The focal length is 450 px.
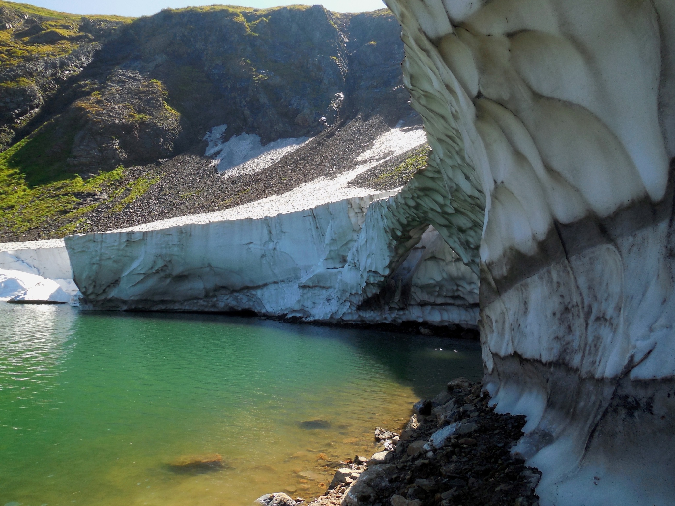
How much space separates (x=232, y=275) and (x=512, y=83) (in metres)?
13.9

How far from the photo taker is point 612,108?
1.76 metres

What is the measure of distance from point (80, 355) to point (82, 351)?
0.42 meters

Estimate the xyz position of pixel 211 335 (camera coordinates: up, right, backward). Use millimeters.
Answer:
(-1901, -2896, -10328)

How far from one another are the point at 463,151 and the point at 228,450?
12.1ft

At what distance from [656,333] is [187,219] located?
21.0 metres

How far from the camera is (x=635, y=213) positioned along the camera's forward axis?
171 centimetres

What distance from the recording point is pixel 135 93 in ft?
126

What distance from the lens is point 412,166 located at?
22609mm

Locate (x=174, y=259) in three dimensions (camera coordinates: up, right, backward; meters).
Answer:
(-0.21, -5.56, -15.33)

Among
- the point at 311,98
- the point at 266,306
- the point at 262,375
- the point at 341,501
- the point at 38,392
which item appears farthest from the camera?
the point at 311,98

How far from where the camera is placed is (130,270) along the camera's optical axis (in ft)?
51.1

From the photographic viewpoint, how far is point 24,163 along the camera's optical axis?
109 ft

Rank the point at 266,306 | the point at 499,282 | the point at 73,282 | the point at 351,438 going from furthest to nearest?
1. the point at 73,282
2. the point at 266,306
3. the point at 351,438
4. the point at 499,282

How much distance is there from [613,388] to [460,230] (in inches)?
264

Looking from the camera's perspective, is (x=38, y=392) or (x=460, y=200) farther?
(x=460, y=200)

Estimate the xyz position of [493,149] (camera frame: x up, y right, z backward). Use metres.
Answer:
(0.61, 0.92, -2.65)

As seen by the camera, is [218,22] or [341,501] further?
[218,22]

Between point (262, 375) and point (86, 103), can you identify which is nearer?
point (262, 375)

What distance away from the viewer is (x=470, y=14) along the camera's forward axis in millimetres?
2137

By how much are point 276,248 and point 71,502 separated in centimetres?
1191

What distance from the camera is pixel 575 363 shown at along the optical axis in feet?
6.57

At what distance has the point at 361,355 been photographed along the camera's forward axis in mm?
8352
